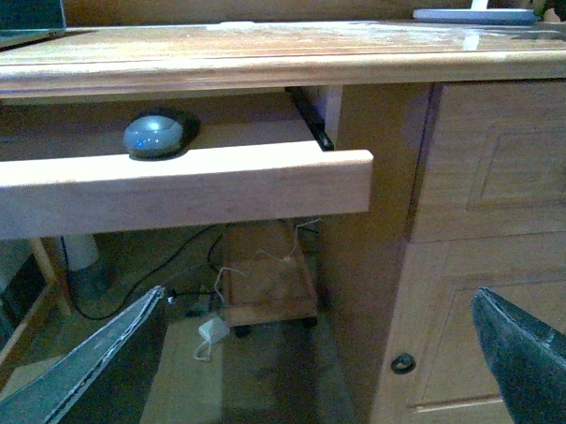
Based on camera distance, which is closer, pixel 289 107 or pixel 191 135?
pixel 191 135

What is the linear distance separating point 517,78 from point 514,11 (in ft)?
1.333

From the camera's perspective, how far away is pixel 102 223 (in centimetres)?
28.3

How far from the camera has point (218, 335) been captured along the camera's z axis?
3.338ft

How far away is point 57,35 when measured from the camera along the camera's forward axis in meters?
0.589

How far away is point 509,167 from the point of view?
425 mm

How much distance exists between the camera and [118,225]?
286 millimetres

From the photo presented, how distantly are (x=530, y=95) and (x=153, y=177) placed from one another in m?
0.380

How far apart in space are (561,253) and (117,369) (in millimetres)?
601

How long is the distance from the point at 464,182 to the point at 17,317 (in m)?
1.144

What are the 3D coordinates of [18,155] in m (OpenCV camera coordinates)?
(-0.223, -0.047, 0.314)

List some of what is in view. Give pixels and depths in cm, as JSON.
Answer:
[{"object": "black slide rail", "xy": [311, 115], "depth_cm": 37.7}, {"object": "panelled cabinet", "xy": [492, 184], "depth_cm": 43.6}, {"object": "small dark knob", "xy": [403, 364], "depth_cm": 60.0}]

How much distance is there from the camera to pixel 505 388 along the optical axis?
0.285 feet

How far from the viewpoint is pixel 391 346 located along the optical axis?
0.576m

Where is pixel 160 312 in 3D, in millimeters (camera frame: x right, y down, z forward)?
(-31, 26, 95)

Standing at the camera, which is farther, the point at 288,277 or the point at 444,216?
the point at 288,277

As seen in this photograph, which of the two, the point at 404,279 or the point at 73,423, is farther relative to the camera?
the point at 404,279

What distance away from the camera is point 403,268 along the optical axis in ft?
1.628
